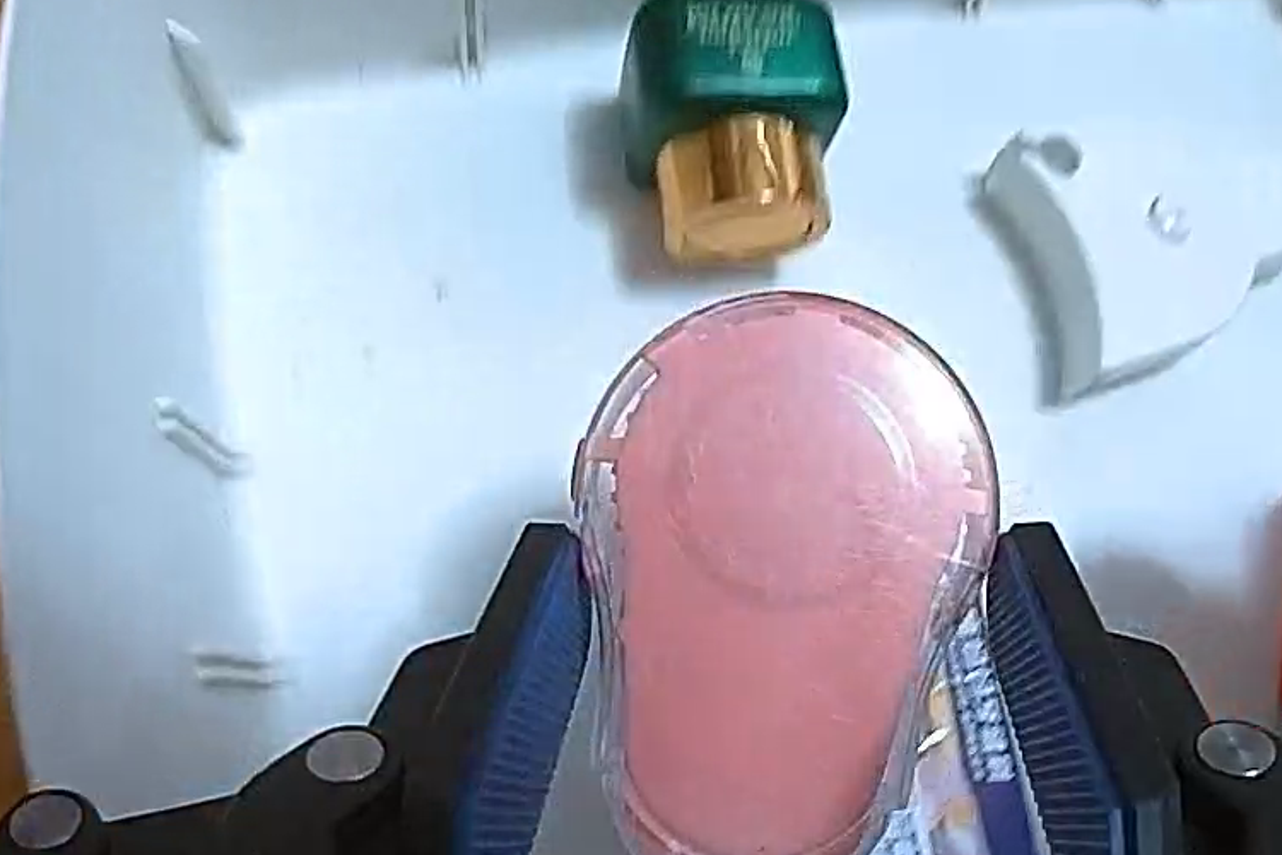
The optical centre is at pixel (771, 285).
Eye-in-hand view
**Using the camera axes x right, y down, z forward, what are the x, y, z coordinates of the pink correction-tape dispenser in cm?**
0.0, 2.3, 11.2

